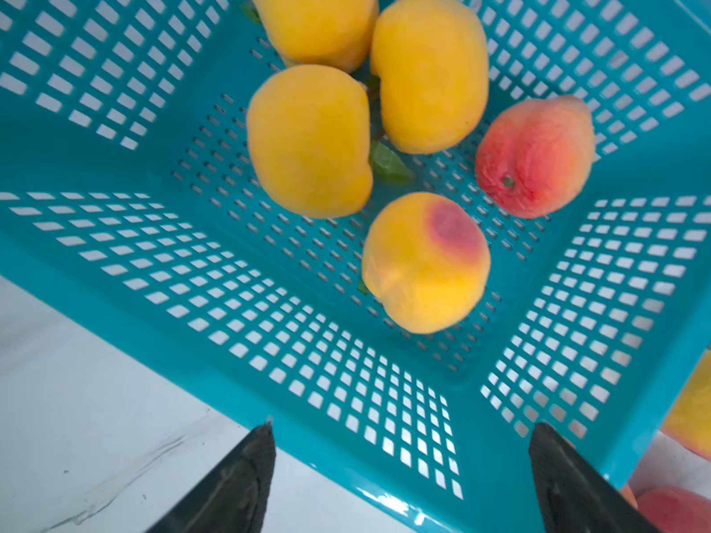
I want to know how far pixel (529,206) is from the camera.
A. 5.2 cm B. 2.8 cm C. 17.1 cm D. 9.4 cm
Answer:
C
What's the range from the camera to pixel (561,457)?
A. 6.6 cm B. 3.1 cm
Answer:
A
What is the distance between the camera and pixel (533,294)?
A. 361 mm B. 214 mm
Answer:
B
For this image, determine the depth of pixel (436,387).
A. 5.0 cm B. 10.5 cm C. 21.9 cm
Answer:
C
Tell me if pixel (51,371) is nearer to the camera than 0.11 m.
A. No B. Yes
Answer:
A
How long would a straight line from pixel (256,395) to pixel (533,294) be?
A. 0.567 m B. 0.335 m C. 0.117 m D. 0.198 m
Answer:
D
